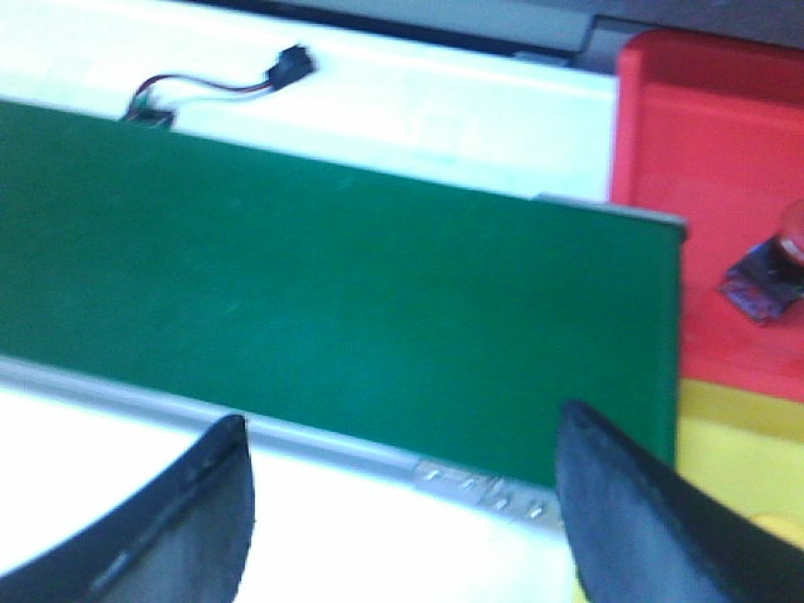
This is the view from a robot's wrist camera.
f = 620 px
In the wrist view, how should the gripper be shifted to sit in line with the red tray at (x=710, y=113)?
Options: 21.6cm right; 3.1cm down | 21.6cm left; 3.1cm down | 21.6cm left; 3.1cm up | 21.6cm right; 3.1cm up
-> 21.6cm right; 3.1cm up
Please estimate how far the red tray lies ahead of the gripper tips along its pointing axis.
Options: 13.8cm | 36.1cm | 22.3cm | 8.6cm
-> 36.1cm
